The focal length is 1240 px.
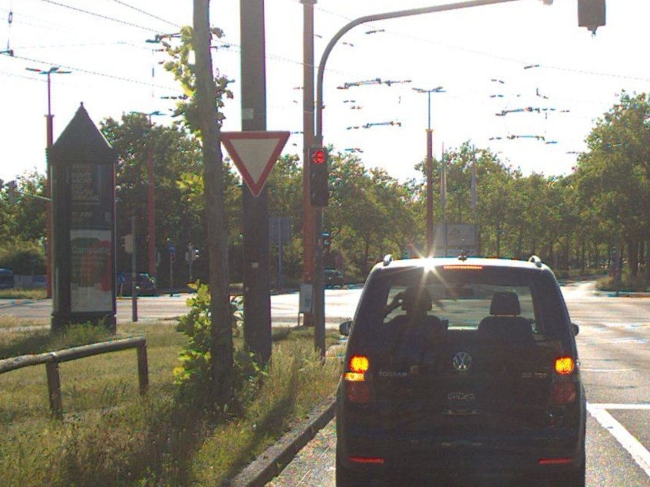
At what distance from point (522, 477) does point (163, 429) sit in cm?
302

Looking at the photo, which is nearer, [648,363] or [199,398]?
[199,398]

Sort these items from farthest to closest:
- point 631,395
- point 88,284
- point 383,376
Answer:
point 88,284 > point 631,395 > point 383,376

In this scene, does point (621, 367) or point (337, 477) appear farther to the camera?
point (621, 367)

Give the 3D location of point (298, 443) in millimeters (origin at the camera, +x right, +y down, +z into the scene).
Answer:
(-223, 1616, 10560)

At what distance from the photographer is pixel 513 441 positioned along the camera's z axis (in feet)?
25.5

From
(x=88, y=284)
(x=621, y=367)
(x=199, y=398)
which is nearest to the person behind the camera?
(x=199, y=398)

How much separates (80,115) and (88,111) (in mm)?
219

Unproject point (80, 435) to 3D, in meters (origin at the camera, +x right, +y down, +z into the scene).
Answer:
(-1.73, 1.31, 9.06)

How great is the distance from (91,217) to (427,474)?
77.4 feet

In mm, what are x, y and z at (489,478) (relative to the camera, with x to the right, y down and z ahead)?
(1165, 1599, 8712)

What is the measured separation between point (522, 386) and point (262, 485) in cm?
203

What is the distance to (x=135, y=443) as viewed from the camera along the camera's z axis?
9.45m

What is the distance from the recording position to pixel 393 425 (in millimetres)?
7988

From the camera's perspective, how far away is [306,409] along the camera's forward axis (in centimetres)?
1264

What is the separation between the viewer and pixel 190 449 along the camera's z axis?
928 centimetres

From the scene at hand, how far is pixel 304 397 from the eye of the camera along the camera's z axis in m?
13.4

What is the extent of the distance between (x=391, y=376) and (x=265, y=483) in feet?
4.58

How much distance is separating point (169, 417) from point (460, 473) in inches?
147

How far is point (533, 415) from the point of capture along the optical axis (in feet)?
25.7

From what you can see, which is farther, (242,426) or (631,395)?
(631,395)

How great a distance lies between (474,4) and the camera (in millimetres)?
17465

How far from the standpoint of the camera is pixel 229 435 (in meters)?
10.4
